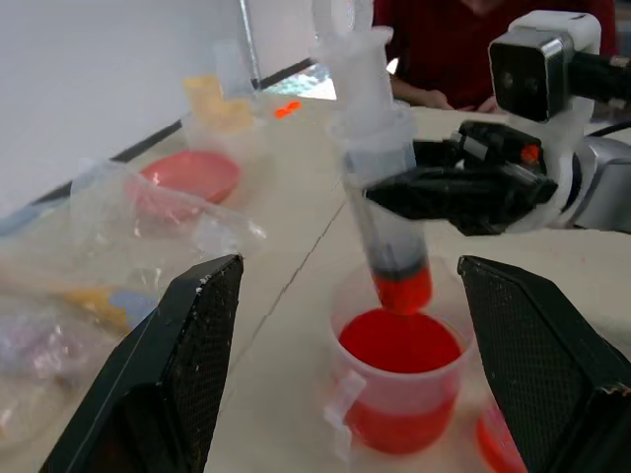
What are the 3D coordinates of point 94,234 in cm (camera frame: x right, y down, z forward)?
(-24.5, -0.5, 42.6)

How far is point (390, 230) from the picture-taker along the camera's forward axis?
0.204m

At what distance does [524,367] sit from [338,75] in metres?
0.131

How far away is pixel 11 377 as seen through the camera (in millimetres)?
269

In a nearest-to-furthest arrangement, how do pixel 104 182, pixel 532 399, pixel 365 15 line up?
pixel 532 399
pixel 365 15
pixel 104 182

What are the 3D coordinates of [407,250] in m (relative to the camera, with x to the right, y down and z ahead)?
(0.050, 0.007, 0.213)

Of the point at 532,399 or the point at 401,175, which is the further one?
the point at 401,175

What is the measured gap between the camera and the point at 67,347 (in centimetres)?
29.5

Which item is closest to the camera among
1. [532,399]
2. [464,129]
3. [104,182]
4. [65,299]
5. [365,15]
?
[532,399]

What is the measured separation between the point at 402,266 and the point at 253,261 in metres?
0.246

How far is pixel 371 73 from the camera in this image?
15.8cm

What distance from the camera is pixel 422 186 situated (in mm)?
184

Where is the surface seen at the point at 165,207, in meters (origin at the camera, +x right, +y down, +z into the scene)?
(-0.170, -0.035, 0.437)

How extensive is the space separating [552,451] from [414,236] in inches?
5.99

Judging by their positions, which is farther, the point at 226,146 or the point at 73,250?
the point at 226,146

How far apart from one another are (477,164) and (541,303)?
167mm

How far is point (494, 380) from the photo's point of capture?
0.081m

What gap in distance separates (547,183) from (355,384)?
14.8 cm

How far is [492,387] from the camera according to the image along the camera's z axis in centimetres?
8.2

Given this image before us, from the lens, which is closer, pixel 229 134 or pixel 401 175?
pixel 401 175

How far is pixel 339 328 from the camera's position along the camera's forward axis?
10.16 inches

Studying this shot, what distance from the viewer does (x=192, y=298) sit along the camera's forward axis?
71mm

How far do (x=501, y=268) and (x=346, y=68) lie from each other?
106 millimetres
